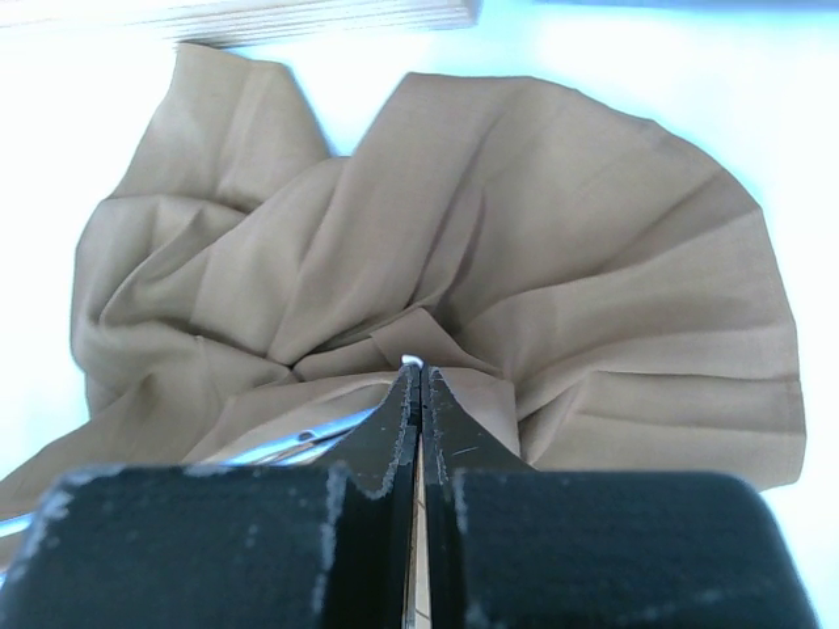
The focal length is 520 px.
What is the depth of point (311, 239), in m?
0.274
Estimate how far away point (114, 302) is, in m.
0.289
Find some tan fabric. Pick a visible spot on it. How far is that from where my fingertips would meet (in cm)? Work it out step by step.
Where the fingertips would meet: pixel (421, 376), depth ≈ 14.9 cm
Tan fabric: pixel (519, 235), depth ≈ 28.0 cm
Forward = object depth − fingertip depth = 28.0 − 14.9 = 13.1 cm
Right of the fingertips ≈ 5.3 cm
Down from the fingertips ≈ -6.2 cm
Total distance = √(forward² + right² + down²) = √(13.1² + 5.3² + (-6.2)²) = 15.4 cm
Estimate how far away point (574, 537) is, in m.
0.032
